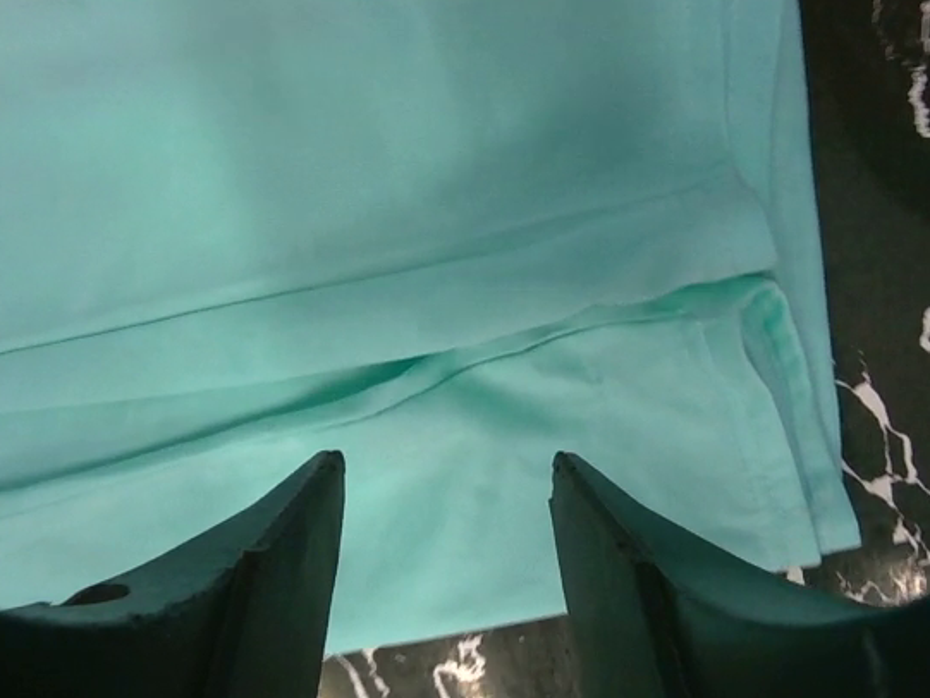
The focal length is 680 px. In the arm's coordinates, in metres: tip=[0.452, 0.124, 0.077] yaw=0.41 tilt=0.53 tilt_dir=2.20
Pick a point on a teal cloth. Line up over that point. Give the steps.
Teal cloth: at (454, 222)
Where the gripper would land: (473, 367)
Error right in the picture ≈ -0.005 m
Error up in the picture ≈ 0.045 m
Picture right, in the arm's axes = (cos(yaw), sin(yaw)) = (cos(0.41), sin(0.41)) = (0.917, 0.399)
Picture up, in the arm's axes = (-sin(yaw), cos(yaw)) = (-0.399, 0.917)
Move = error right × picture right + error up × picture up = -0.005 × (0.917, 0.399) + 0.045 × (-0.399, 0.917) = (-0.023, 0.039) m
Target = tip + move = (0.452, 0.124) + (-0.023, 0.039) = (0.429, 0.163) m
Distance to move = √((-0.023)² + 0.039²) = 0.045 m
Already lined up (within 0.02 m)? 0.045 ≥ 0.02, so no
